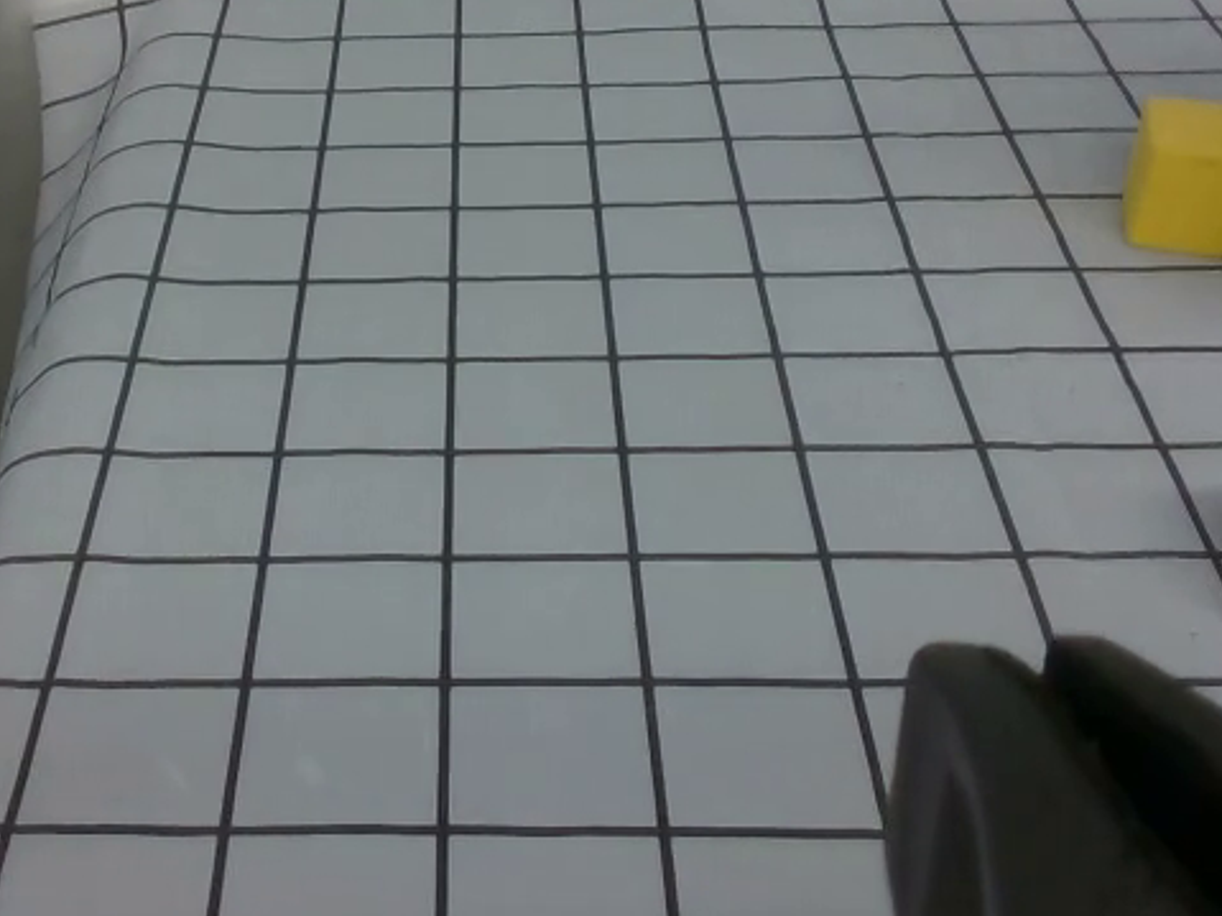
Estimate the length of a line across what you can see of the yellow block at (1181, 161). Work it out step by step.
Actual size ≈ 5.1 cm
Opposite edges: (1181, 100), (1181, 251)
Size in the image = 251 − 100 = 151 px
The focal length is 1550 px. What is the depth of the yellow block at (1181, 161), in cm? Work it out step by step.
Distance = focal length × actual size ÷ size in the image = 1550 × 5.1 ÷ 151 = 52.4 cm
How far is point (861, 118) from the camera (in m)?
0.612
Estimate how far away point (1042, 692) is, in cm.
10.5
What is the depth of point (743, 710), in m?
0.389
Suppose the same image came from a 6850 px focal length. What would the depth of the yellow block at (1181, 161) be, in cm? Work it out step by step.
Distance = focal length × actual size ÷ size in the image = 6850 × 5.1 ÷ 151 = 231.4 cm
